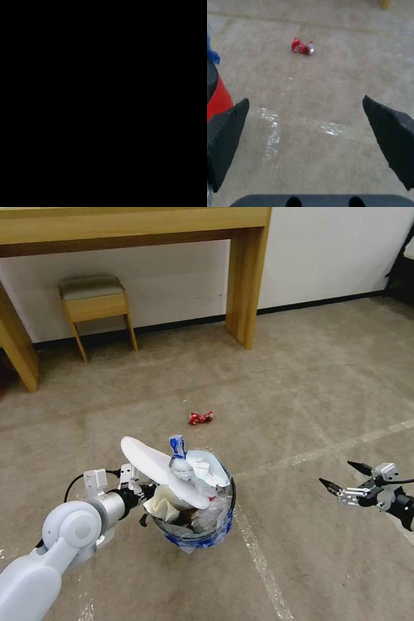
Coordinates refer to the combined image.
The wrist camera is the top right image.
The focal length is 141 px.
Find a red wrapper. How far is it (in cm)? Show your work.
Location: (303, 46)
Edges: (291, 43), (314, 49)
Size in pixels = sqrt((314 - 291)**2 + (49 - 43)**2) = 24 px
True size ~ 12.5 cm
Depth = focal length * true size / size in pixels = 141 * 12.5 / 24 = 73.4 cm
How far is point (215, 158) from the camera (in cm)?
6.9
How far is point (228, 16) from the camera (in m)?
1.055
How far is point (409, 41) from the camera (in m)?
0.837
